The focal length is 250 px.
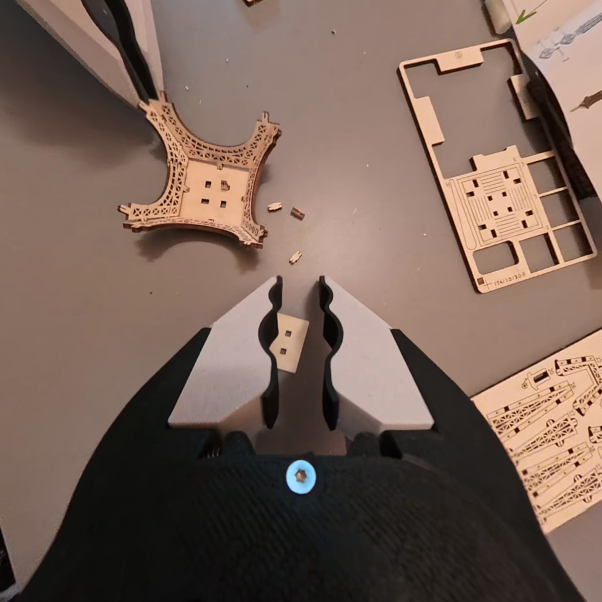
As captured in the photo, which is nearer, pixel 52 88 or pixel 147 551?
pixel 147 551

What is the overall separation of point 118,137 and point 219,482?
0.200 m

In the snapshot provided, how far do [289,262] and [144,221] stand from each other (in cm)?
8.2

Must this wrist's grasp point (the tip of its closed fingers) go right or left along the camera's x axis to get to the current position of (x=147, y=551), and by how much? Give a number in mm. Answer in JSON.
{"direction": "left", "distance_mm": 25}

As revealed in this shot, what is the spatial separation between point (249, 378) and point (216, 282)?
9.4cm

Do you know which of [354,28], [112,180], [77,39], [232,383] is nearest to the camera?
[232,383]

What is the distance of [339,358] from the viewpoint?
81 mm

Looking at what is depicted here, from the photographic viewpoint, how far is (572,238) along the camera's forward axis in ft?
0.571

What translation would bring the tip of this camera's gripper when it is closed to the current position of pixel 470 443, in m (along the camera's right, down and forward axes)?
(0.040, 0.048, -0.094)

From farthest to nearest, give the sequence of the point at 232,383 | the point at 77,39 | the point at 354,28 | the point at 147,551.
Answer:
the point at 354,28 → the point at 77,39 → the point at 232,383 → the point at 147,551

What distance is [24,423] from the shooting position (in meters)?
0.140

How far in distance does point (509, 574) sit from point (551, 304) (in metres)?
0.192

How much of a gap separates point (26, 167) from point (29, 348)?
107 millimetres

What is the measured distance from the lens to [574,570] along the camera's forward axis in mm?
156

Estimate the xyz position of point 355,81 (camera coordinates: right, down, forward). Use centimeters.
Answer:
(3.7, -14.9, 17.2)

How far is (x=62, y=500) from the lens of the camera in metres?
0.138

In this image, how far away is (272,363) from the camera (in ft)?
0.259

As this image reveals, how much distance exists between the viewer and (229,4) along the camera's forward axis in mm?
170

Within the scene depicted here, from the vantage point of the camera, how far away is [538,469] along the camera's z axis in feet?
0.514

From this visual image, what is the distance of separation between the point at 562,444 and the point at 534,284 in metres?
0.102

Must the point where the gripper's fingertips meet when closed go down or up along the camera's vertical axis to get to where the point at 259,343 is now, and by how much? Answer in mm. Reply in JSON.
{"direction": "down", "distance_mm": 29}

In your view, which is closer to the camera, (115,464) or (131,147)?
(115,464)

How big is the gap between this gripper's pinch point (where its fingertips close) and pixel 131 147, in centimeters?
13.3

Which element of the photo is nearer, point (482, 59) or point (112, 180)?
point (112, 180)

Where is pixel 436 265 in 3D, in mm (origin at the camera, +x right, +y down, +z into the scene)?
(89, -24, 166)

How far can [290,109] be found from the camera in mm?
167

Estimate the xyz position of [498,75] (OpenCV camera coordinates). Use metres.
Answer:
(0.141, -0.161, 0.181)
